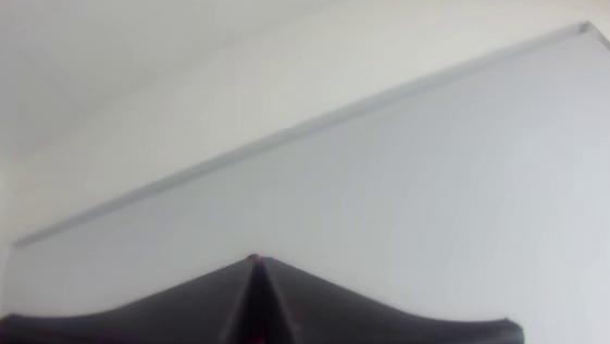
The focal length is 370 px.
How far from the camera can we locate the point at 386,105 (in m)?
0.78

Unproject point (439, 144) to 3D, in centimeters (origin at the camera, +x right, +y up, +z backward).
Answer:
(26.7, 5.4, -70.4)

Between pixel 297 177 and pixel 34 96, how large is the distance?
32.34 inches

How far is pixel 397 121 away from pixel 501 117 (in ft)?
0.74

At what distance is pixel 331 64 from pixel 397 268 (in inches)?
18.51

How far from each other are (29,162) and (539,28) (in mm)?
1580

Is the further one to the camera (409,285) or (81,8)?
(81,8)

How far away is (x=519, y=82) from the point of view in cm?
72.1

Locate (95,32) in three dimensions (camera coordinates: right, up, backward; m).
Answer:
(-0.519, 0.355, -0.785)

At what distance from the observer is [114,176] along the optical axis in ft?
2.83

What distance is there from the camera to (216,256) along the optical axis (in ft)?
2.31

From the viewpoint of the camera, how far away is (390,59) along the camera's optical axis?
2.611 feet

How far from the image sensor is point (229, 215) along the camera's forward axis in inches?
29.45

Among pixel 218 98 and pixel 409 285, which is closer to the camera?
pixel 409 285

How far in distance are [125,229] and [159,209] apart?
103 millimetres

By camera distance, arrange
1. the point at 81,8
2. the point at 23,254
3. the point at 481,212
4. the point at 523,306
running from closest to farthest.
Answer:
1. the point at 523,306
2. the point at 481,212
3. the point at 81,8
4. the point at 23,254

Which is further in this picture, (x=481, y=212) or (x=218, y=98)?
(x=218, y=98)

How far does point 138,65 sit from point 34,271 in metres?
0.66

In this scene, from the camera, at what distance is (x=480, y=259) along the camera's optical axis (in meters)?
0.57

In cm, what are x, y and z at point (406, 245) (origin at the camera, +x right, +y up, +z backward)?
(17.7, -12.6, -62.4)

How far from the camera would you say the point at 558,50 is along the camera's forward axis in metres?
0.73

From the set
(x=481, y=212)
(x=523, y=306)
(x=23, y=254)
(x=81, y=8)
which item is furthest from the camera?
(x=23, y=254)

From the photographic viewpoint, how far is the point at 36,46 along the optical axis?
0.76 metres
